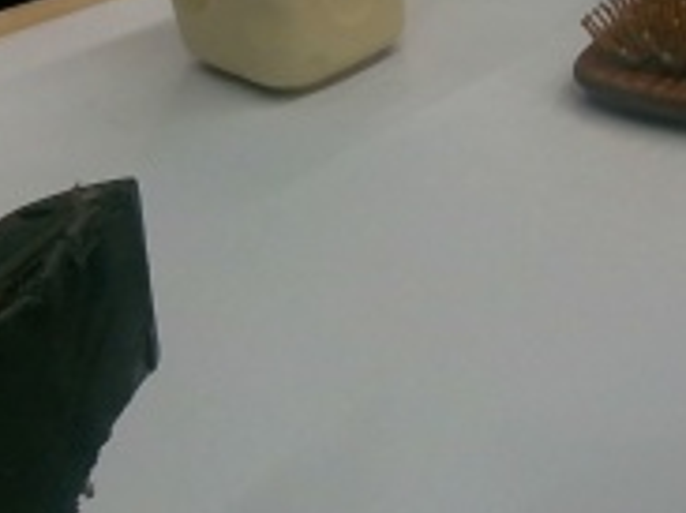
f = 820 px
From where the picture was taken, the spot at (534, 177) is about 10.9 inches away.
The depth of the spot at (58, 13) exceeds that of the spot at (65, 260) by 16.2 inches.
From the look of it, the spot at (61, 361) is 3.1 inches from the camera.
